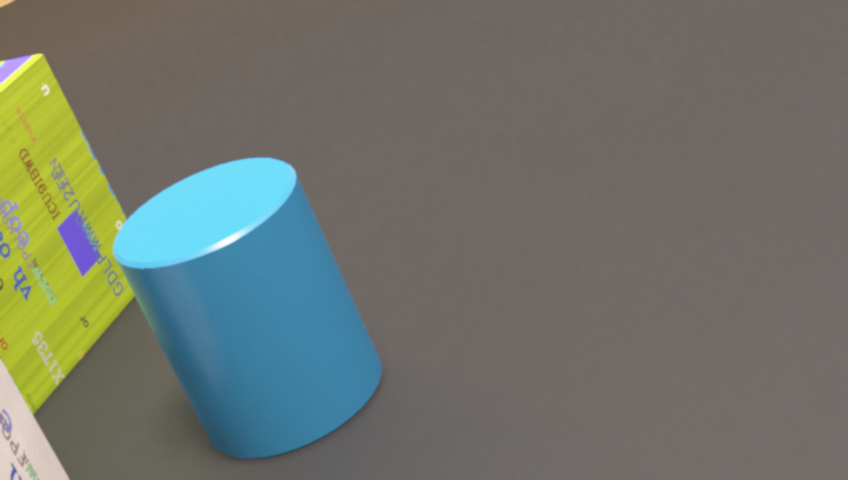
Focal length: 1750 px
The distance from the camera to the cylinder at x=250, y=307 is 491 millimeters.
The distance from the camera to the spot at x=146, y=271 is 489 millimeters.
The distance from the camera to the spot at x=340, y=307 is 513 millimeters.
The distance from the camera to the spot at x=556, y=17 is 733 millimeters.
